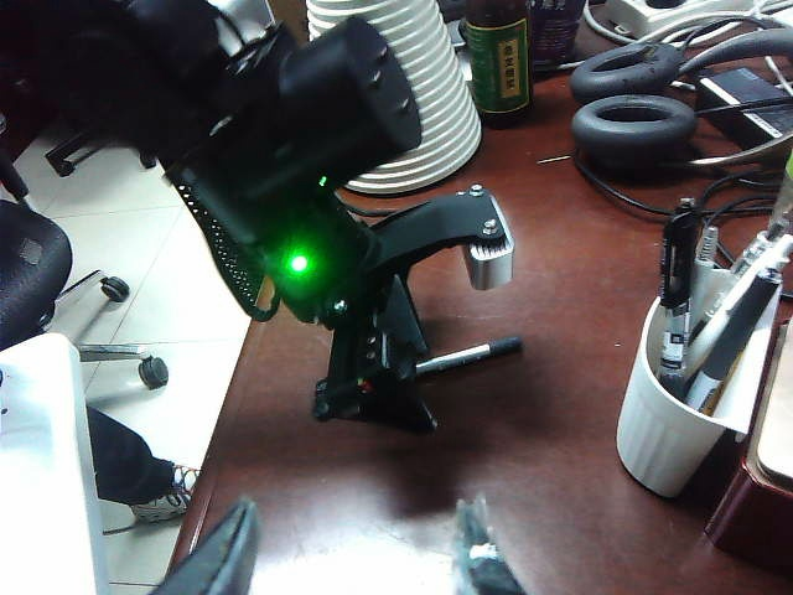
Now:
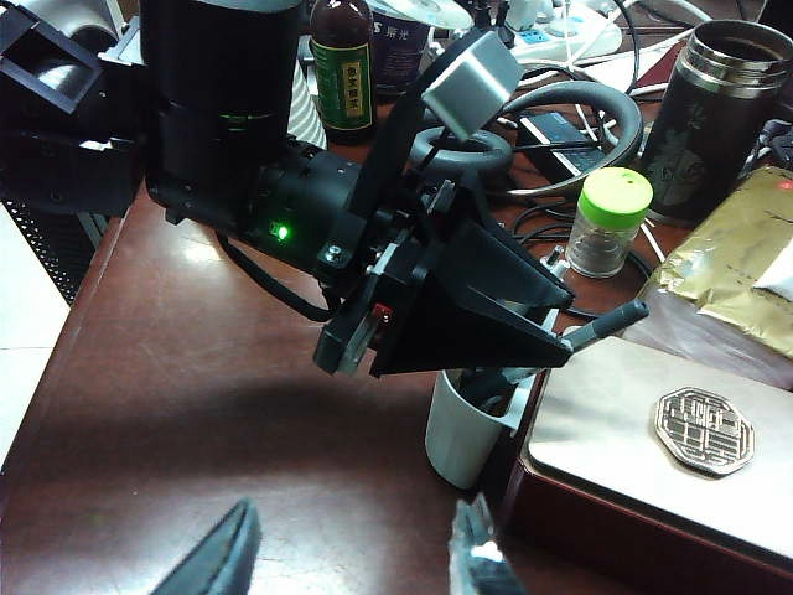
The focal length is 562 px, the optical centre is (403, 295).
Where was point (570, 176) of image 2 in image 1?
[768, 139]
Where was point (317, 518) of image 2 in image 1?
[502, 517]
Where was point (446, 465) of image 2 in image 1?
[647, 470]
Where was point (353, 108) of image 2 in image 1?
[510, 89]
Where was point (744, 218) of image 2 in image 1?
out of view
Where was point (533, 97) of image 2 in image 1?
[712, 54]
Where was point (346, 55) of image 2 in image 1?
[502, 33]
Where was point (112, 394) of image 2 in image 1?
[296, 385]
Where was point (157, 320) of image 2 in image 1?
hidden
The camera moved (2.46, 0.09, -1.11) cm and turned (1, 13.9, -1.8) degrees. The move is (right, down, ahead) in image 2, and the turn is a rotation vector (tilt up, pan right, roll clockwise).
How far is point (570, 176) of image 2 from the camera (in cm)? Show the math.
Same point in image 1: (768, 139)
Lens distortion: small
With the camera's turn undone = (768, 139) rotated by (-1, -13.9, 1.8) degrees = (600, 175)
Disparity in x = 600 − 570 = 30 px
Pixels from centre = 600 − 403 = 197 px
Depth = (focal length × move right − pixels from centre × move ahead) / disparity = (562 × 2.46 − 197 × (-1.11)) / 30 = (1382.52 − (-218.67)) / 30 = 1601.19 / 30 = 53.4 cm
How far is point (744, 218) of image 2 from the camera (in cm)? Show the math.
Same point in image 1: out of view, so can't triangulate
Estimated depth ≈ 38.8 cm
